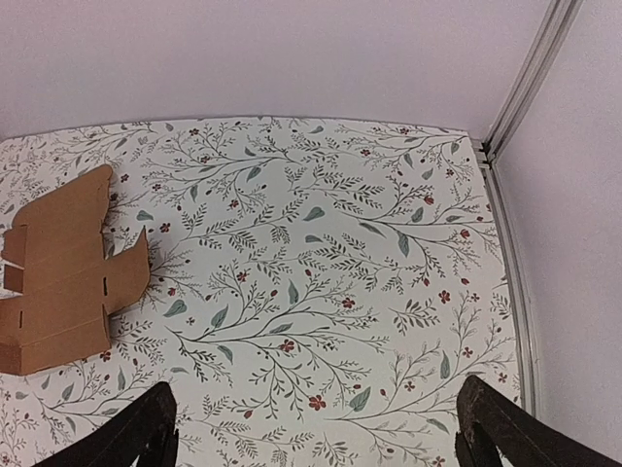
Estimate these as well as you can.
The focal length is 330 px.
[request] Looking at this photo, is pixel (216, 197) farther from the camera than pixel (269, 391)? (yes/no)
[reply] yes
[request] farther from camera: pixel (89, 227) than pixel (106, 156)? (yes/no)
[reply] no
[request] Pixel (336, 71) is how far from the camera, in millimeters? Reply in plain English.
[reply] The z-distance from the camera to pixel (336, 71) is 473mm.
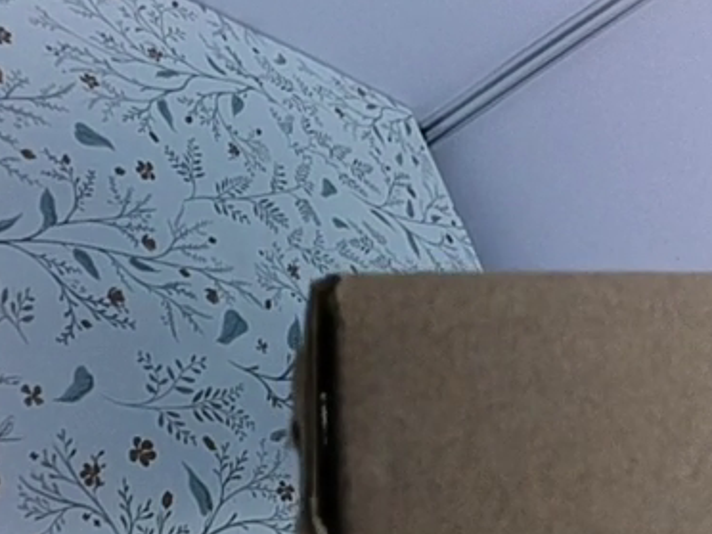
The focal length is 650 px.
[request] Looking at this photo, is pixel (194, 293) farther from the camera than pixel (102, 406)? (yes/no)
[reply] yes
[request] farther from camera: pixel (462, 20) than pixel (244, 87)? (yes/no)
[reply] yes
[request] Pixel (471, 125) is how far from the camera, in millimeters? Reply in plain English.
[reply] The z-distance from the camera to pixel (471, 125) is 930mm.
